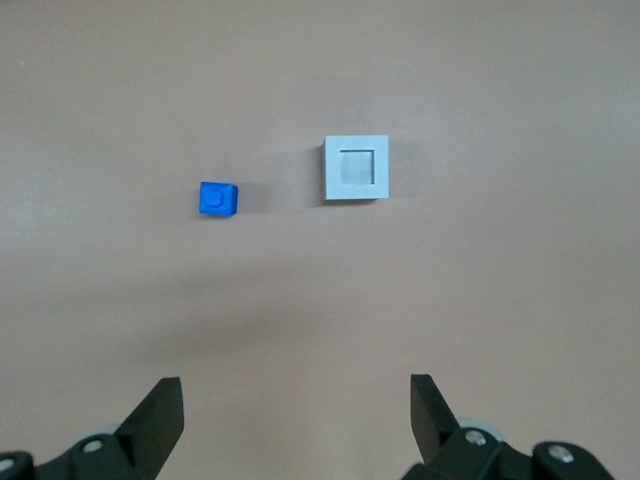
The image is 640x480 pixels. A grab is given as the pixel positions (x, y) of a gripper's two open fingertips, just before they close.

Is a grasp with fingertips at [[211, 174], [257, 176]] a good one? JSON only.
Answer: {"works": false, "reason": "slips"}

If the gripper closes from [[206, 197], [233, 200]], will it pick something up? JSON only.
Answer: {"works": false, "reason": "too_narrow"}

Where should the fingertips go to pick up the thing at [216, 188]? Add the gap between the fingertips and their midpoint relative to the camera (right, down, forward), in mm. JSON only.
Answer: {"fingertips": [[197, 197], [242, 199]], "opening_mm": 67, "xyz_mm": [-157, -63, 580]}

